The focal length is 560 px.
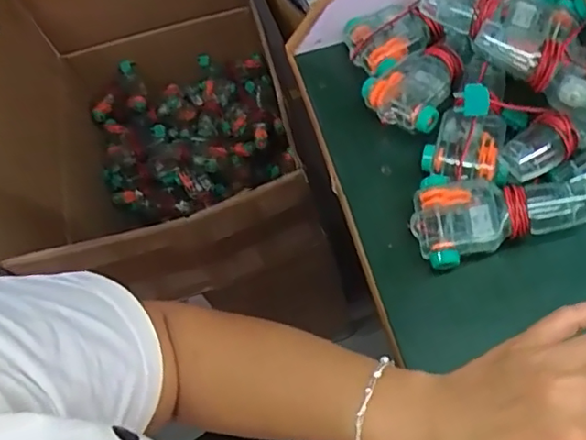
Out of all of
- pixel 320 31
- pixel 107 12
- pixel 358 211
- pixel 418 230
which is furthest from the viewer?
pixel 107 12

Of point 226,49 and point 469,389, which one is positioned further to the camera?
point 226,49

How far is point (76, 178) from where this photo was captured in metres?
1.209

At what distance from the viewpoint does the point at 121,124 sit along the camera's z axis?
1126 mm

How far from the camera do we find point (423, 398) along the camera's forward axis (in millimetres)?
288

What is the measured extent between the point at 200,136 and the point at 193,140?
16 mm

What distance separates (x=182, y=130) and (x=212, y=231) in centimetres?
47.9

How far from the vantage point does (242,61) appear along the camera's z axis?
1.145m

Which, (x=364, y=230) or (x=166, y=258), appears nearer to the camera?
(x=364, y=230)

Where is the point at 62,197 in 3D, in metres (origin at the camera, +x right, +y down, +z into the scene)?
(-0.456, -0.044, 1.219)

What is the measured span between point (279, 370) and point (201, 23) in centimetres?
86.3

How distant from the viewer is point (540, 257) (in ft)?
1.284

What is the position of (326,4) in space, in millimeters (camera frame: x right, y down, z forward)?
(30, -182, 477)

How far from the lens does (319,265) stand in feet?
2.868

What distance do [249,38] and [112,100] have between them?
0.917 feet

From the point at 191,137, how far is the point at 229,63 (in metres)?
0.165

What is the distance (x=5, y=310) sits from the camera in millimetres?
270

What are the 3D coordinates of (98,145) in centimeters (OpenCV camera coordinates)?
(-37.9, -14.8, 119.1)

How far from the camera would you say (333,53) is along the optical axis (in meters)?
0.510

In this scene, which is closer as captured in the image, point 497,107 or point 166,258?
point 497,107

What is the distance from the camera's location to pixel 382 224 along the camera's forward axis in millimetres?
420

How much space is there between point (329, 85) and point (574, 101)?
21.3 cm

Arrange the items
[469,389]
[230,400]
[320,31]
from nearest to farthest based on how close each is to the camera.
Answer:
[469,389], [230,400], [320,31]
